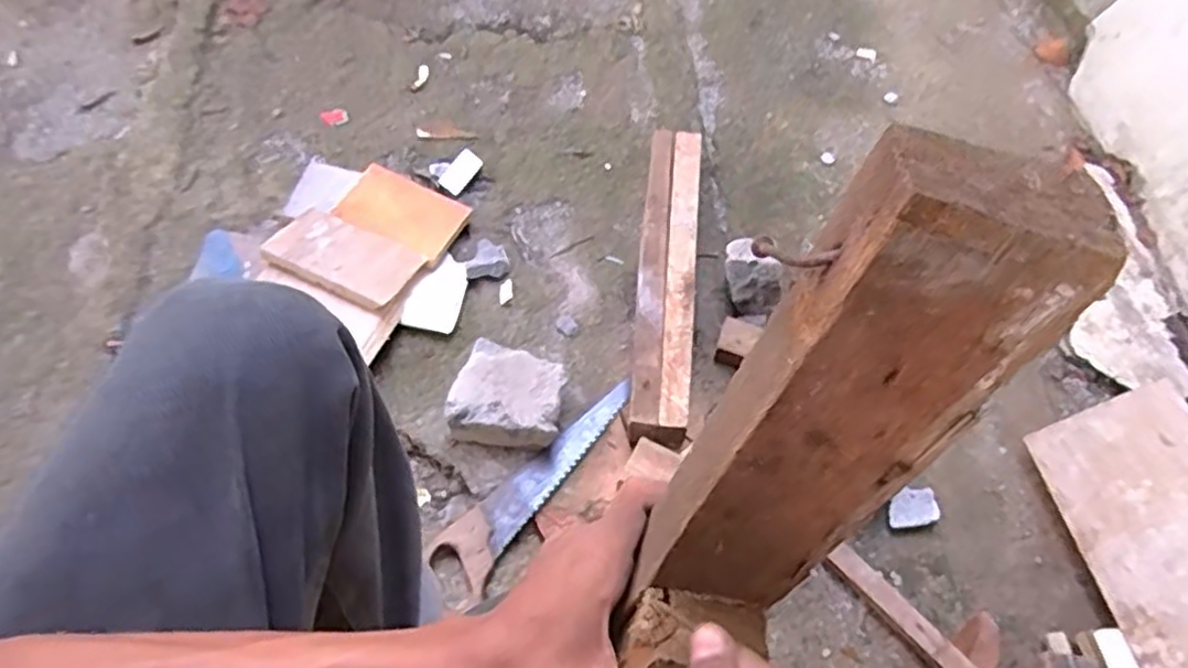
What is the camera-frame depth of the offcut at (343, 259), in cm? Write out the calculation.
Opposite edges: (280, 229), (405, 286)
Physical size parallel to the image plane ≈ 18.5 cm
Size in the image = √((405 - 280)² + (286 - 229)²) = 137 px
Focal length ≈ 740 px
Distance = focal length × physical size / size in the image = 740 × 18.5 / 137 = 99.9 cm
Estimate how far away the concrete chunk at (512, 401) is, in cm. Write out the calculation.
Opposite edges: (447, 392), (560, 410)
Physical size parallel to the image plane ≈ 14.2 cm
Size in the image = √((560 - 447)² + (410 - 392)²) = 114 px
Distance = focal length × physical size / size in the image = 740 × 14.2 / 114 = 92.2 cm
